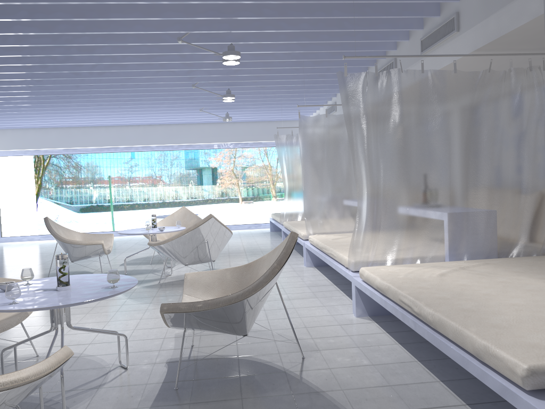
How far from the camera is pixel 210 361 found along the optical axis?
282cm

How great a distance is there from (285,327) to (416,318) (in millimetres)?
1166

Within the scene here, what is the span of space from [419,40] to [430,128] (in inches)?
56.2

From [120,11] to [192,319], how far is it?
277 cm

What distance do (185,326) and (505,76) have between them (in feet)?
10.1

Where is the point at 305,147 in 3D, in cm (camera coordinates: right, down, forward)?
(40, -69, 576)

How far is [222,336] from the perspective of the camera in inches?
129

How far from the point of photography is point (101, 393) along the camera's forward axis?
2.44 m

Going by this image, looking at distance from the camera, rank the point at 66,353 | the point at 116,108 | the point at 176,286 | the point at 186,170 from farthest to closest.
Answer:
the point at 186,170
the point at 116,108
the point at 176,286
the point at 66,353

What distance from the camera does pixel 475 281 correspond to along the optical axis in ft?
9.34

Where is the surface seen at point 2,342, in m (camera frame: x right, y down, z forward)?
(-1.92, 0.98, 3.35)

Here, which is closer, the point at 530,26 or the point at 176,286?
the point at 530,26

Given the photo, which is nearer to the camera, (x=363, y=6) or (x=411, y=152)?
(x=411, y=152)

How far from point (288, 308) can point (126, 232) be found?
2.52m

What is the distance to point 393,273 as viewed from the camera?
3183 millimetres

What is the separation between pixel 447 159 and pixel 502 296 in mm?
1443

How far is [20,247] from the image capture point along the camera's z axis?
366 inches

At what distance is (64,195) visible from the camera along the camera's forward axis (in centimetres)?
1203

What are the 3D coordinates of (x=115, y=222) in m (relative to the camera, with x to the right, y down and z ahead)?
(-4.06, 0.47, 12.19)

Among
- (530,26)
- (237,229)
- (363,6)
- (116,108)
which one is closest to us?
(530,26)

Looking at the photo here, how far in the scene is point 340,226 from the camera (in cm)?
590

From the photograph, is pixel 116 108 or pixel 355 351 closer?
pixel 355 351

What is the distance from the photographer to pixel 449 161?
3628mm
